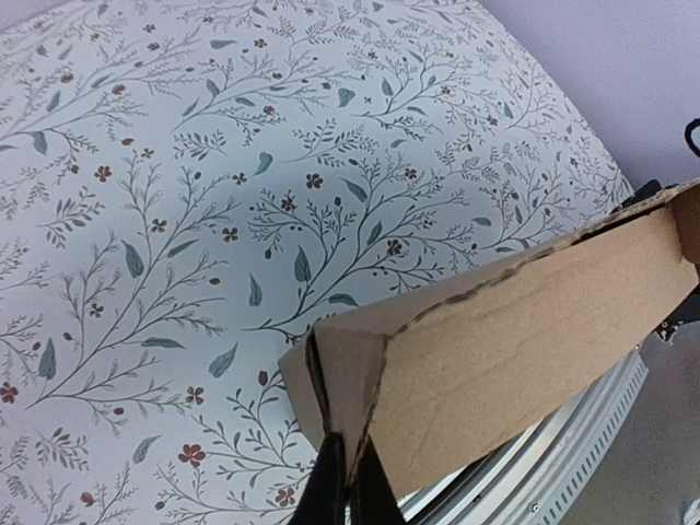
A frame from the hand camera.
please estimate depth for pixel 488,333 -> 13.0 centimeters
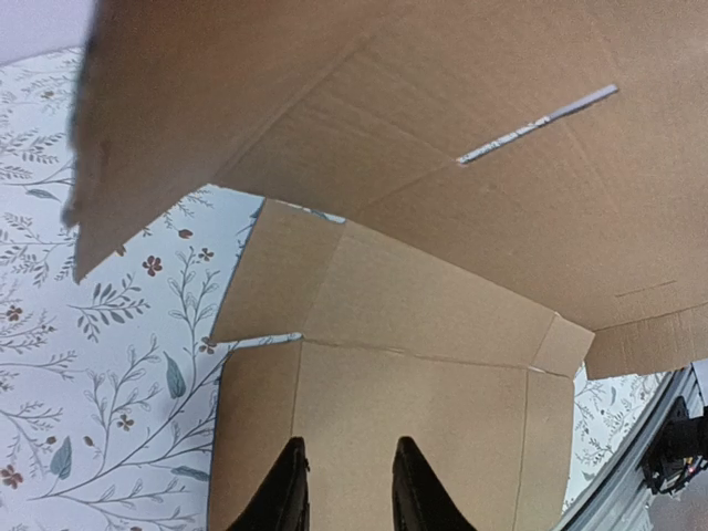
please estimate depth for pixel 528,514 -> 27.9 centimeters
